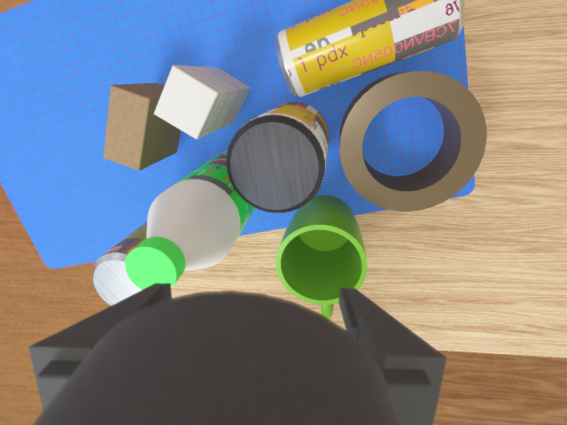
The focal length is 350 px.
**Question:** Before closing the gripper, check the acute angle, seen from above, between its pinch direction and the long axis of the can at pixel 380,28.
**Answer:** approx. 21°

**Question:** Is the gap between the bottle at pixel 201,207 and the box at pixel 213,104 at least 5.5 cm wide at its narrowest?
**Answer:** no

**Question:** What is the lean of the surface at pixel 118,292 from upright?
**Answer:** approx. 90°

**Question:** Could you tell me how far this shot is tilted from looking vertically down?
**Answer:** approx. 23°

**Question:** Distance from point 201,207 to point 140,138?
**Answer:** approx. 10.1 cm

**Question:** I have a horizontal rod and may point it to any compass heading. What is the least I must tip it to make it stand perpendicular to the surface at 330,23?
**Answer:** approx. 54°

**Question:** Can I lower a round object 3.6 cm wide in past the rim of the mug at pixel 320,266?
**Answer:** yes

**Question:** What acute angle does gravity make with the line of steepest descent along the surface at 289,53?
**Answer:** approx. 76°

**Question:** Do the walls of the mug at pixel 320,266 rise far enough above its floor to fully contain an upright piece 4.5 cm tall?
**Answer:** yes

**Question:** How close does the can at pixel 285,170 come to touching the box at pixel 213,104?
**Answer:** approx. 2.6 cm

